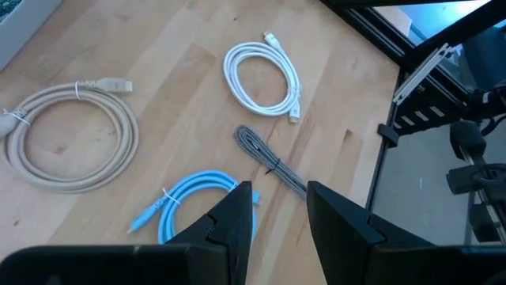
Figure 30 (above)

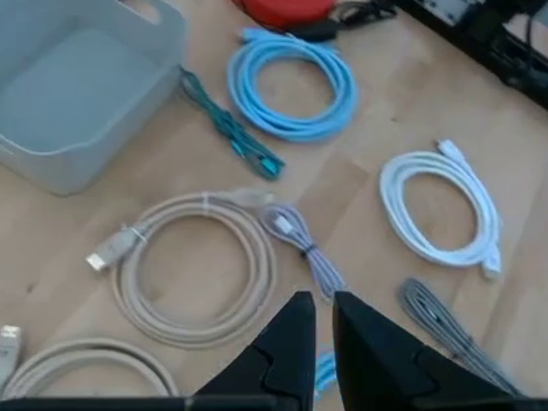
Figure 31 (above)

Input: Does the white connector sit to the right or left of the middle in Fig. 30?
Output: left
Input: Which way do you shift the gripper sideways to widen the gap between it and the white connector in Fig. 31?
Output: right
